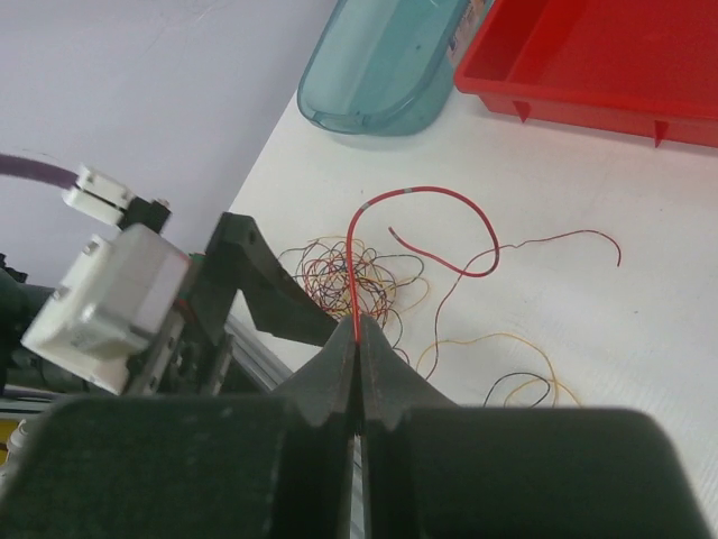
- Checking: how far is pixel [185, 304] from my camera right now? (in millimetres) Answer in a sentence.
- From the viewpoint of this photo, pixel [185, 304] is 213 mm away.
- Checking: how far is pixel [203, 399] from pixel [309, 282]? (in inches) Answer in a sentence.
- Between pixel [203, 399] and pixel [309, 282], the distance is 24.1 in.
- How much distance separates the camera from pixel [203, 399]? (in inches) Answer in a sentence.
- From the lens, pixel [203, 399] is about 1.3 in away.
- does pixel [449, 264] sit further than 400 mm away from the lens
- Yes.
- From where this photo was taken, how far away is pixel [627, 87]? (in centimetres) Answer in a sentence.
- In camera coordinates, pixel [627, 87] has a depth of 46.4 cm.
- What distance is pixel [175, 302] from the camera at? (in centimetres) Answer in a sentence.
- The estimated depth of pixel [175, 302] from the camera is 20.9 cm.
